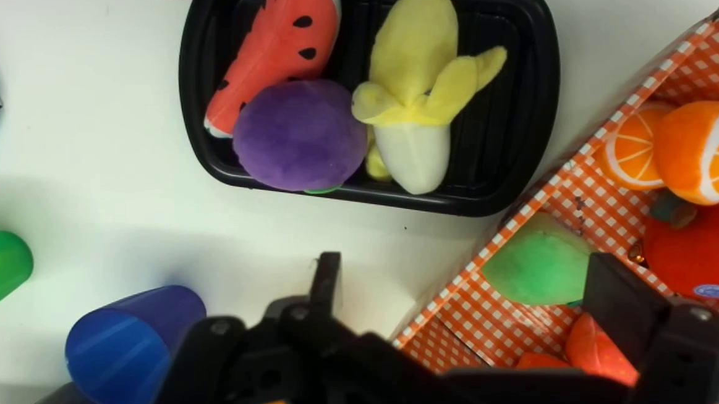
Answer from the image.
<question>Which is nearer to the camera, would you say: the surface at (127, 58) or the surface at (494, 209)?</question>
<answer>The surface at (494, 209)</answer>
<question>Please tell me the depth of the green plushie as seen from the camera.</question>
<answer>0.283 metres</answer>
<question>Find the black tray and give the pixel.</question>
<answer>(546, 102)</answer>
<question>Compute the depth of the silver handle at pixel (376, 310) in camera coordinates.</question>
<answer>I can't spot any silver handle.</answer>
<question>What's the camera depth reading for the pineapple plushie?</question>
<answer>This photo doesn't show any pineapple plushie.</answer>
